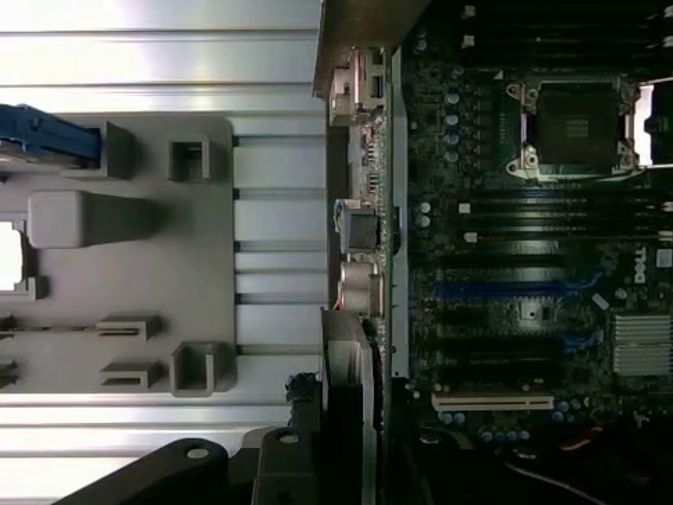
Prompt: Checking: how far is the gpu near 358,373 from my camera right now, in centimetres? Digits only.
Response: 13.2

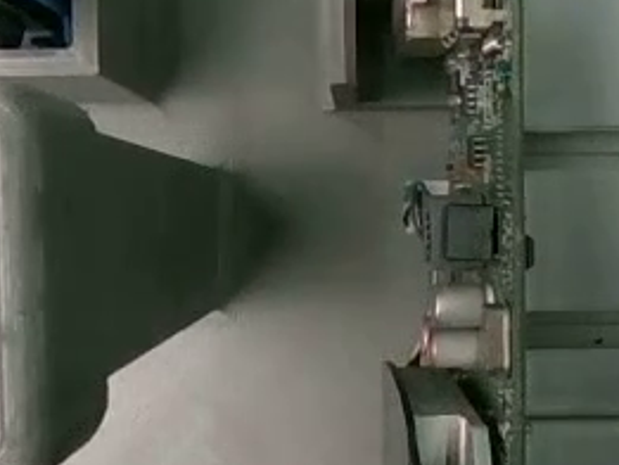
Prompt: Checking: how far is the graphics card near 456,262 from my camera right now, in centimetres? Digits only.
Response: 13.1

